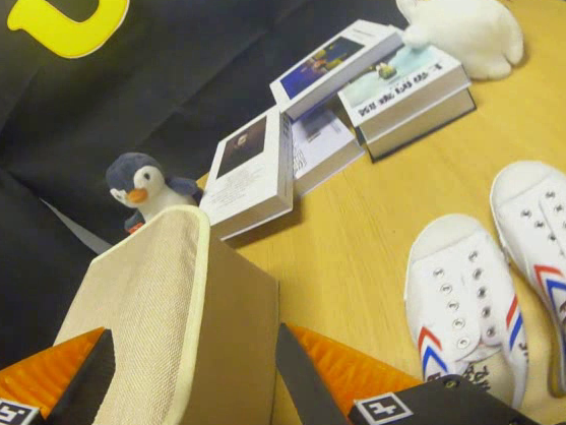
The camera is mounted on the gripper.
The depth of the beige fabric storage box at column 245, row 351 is 27.6 cm.
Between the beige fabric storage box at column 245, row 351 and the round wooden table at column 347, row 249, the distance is 16.9 cm.
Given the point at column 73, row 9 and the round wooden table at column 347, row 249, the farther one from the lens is the point at column 73, row 9.
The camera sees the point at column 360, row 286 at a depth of 33.1 cm.
